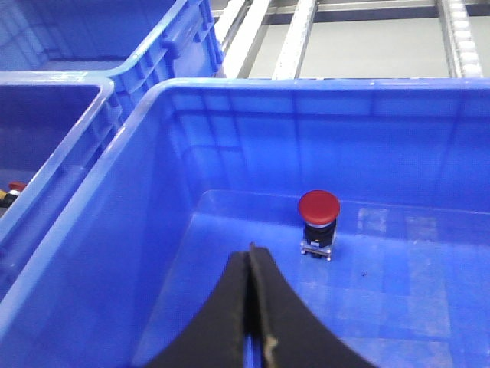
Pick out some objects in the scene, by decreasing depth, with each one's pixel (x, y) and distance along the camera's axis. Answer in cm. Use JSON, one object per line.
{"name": "blue plastic bin", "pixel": [138, 44], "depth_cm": 71.0}
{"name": "blue plastic bin", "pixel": [53, 131], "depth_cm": 47.1}
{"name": "blue plastic bin", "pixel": [200, 172], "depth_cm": 45.0}

